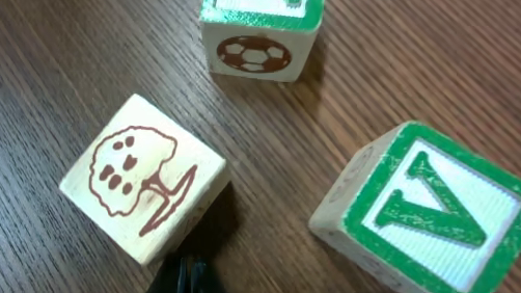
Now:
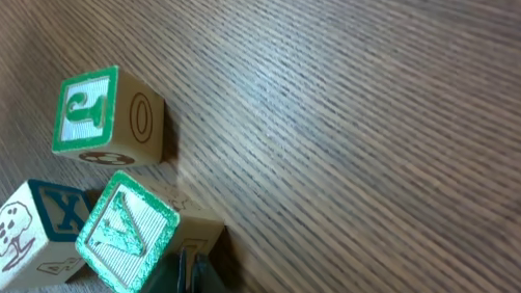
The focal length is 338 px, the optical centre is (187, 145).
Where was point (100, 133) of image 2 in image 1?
[299, 14]
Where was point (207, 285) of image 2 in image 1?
on the gripper
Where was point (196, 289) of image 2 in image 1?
on the gripper
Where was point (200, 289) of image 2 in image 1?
on the gripper
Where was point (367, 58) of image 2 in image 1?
out of view
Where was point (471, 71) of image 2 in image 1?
out of view
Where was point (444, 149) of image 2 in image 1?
out of view
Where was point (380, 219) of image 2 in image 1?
out of view
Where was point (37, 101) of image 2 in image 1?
out of view
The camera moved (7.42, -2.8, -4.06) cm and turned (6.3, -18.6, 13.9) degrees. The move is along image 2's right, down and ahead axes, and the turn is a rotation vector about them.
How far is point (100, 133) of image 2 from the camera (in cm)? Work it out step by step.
In image 1: (299, 14)
Lens distortion: small
With the camera's turn undone = (299, 14) rotated by (-6.3, 18.6, -13.9) degrees = (393, -2)
Parallax in x = 393 - 100 = 293 px
Pixels from centre = 393 - 187 = 206 px
Depth = (focal length × move right - pixels from centre × move ahead) / parallax = (338 × 7.42 - 206 × (-4.06)) / 293 = (2507.96 - (-836.36)) / 293 = 3344.32 / 293 = 11.4 cm
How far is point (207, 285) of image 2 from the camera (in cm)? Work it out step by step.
In image 1: it moves with the camera, so can't triangulate
Depth ≈ 7.2 cm
